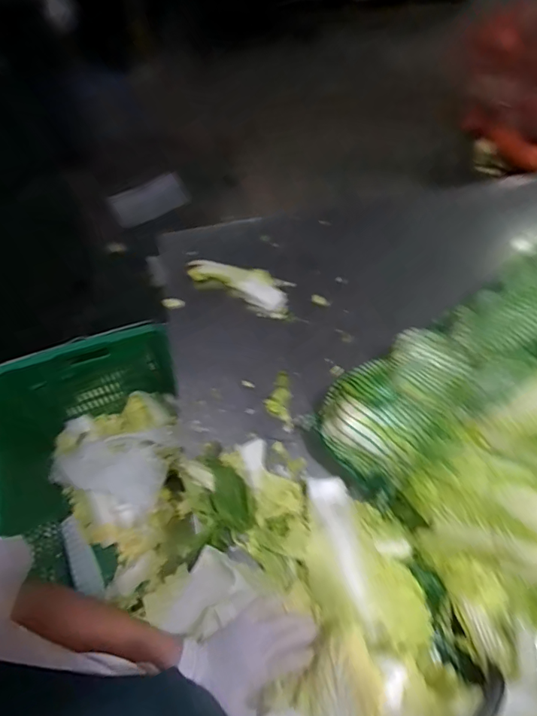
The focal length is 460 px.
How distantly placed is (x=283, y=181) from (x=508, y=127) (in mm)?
1044

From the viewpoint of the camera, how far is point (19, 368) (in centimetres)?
101.2

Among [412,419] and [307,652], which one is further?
[412,419]

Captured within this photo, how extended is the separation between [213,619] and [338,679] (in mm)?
173

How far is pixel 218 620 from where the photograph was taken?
1.820 feet

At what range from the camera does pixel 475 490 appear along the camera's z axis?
0.489 m

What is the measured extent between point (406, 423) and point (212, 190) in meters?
2.050

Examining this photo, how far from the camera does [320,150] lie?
2.337m

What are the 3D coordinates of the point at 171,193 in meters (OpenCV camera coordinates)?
(-0.436, -0.752, 2.147)

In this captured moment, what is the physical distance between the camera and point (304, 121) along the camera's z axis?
2.277m

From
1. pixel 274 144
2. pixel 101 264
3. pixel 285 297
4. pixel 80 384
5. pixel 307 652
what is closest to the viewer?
pixel 307 652

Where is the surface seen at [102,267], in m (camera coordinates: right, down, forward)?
(-0.582, -0.321, 1.685)

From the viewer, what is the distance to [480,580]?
1.604 feet

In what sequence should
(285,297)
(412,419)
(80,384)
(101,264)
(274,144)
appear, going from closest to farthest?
(412,419)
(285,297)
(80,384)
(101,264)
(274,144)

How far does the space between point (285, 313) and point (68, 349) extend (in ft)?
1.713

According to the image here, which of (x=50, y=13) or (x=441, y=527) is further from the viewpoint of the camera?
(x=50, y=13)

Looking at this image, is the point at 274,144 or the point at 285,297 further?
the point at 274,144

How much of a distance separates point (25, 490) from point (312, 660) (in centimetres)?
87.6

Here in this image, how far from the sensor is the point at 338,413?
0.598 meters

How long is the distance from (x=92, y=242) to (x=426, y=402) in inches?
54.61

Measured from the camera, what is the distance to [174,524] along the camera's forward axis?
1.046 meters

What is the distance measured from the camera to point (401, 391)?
0.587 m

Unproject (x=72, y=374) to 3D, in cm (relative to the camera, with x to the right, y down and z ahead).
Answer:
(-43.8, 3.7, 107.9)
